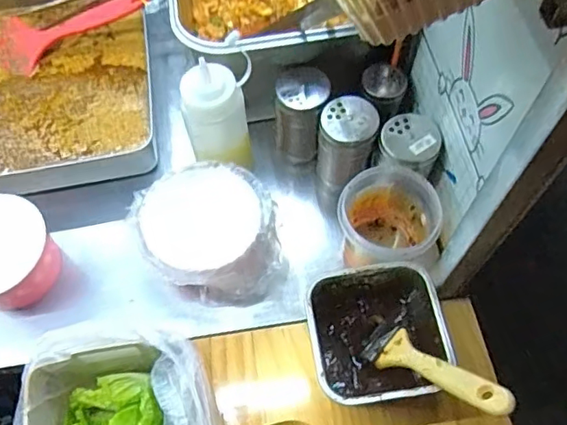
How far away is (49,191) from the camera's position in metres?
0.67

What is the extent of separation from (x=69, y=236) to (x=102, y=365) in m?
0.16

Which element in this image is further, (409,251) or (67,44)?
(67,44)

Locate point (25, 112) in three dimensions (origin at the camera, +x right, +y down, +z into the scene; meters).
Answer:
(-0.341, -0.132, 0.705)

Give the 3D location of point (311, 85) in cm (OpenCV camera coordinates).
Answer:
(3.2, -14.3, 61.4)

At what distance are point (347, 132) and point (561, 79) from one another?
0.29 meters

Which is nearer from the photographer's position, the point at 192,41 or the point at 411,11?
the point at 411,11

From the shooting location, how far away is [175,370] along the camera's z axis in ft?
1.70

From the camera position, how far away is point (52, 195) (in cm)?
67.1

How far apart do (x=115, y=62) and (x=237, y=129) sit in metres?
0.27

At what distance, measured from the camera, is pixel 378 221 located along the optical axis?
0.62 metres

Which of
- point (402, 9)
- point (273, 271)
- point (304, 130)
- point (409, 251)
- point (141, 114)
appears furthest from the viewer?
point (141, 114)

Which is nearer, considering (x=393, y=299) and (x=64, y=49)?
(x=393, y=299)

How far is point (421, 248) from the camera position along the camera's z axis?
20.28 inches

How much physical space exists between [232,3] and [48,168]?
0.33 metres

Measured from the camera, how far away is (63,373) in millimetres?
574

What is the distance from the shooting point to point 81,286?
2.058 ft

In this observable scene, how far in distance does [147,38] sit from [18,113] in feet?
0.69

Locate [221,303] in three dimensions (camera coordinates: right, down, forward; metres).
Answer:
(-0.068, 0.100, 0.596)

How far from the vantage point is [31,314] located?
60.4 centimetres

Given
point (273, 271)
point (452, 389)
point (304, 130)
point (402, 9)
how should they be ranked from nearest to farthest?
point (402, 9) → point (452, 389) → point (273, 271) → point (304, 130)

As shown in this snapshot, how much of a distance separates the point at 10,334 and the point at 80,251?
15.0 centimetres

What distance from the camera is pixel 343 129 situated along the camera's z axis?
1.921 ft
